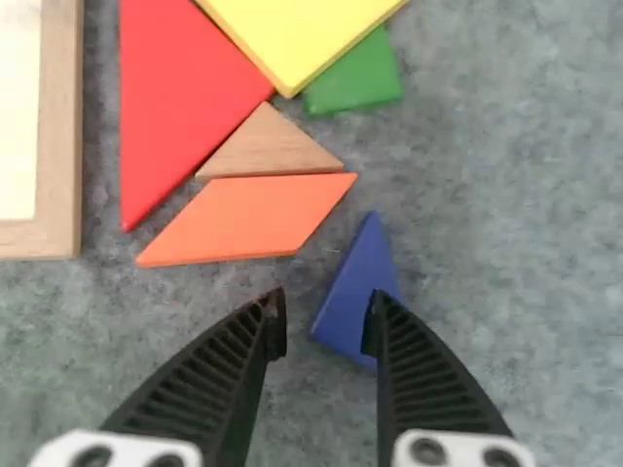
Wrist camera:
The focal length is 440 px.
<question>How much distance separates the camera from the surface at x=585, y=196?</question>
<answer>Roughly 179 mm.</answer>
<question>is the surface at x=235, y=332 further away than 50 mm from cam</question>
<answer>yes</answer>
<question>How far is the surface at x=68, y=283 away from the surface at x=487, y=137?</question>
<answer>Roughly 155 mm.</answer>
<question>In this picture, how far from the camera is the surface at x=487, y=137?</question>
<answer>Close to 172 mm.</answer>
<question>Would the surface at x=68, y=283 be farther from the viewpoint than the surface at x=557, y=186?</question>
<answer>no</answer>
